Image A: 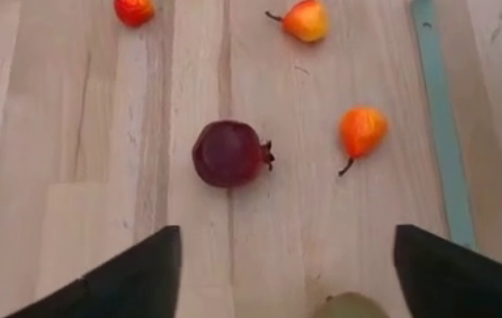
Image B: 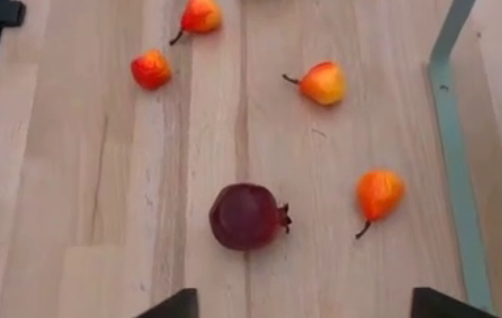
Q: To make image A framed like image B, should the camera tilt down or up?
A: up
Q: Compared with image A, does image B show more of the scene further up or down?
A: up
